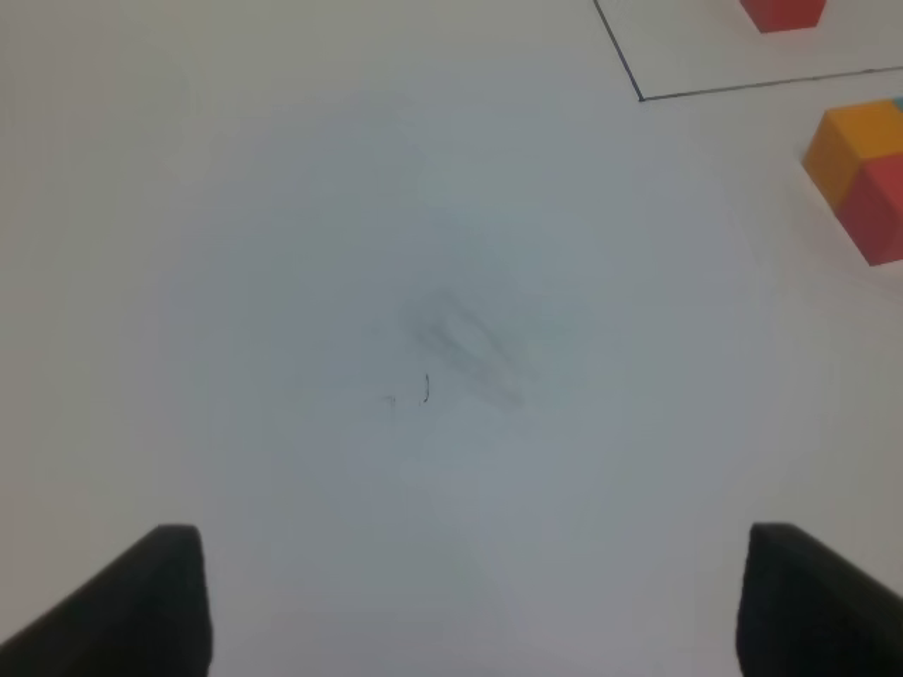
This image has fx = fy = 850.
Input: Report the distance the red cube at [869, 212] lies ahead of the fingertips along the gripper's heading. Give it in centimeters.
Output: Approx. 33 cm.
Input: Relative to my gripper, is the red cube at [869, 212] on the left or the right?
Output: Confirmed: right.
